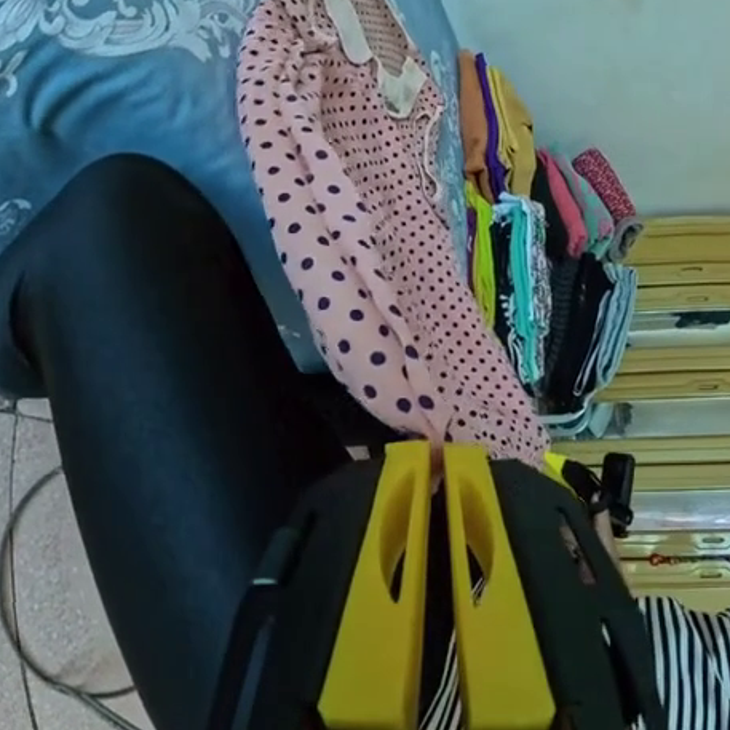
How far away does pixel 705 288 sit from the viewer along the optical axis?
1792 mm

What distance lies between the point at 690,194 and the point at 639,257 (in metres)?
0.447

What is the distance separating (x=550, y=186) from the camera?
1.622 m

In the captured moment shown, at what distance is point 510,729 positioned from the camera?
48 millimetres

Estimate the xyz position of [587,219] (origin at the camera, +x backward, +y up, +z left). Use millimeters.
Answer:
(-1570, 594, -822)

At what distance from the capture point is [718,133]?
56.04 inches

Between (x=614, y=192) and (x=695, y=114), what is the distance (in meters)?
0.523

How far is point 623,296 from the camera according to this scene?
142.7 centimetres

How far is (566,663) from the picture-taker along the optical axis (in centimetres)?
5.5

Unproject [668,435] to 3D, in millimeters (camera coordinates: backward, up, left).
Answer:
(-1763, -276, -1410)

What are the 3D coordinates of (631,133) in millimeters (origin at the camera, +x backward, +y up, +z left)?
(-1598, 1053, -1070)

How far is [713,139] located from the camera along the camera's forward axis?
4.806 ft

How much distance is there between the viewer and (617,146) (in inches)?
66.57

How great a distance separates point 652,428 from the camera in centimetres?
182.4
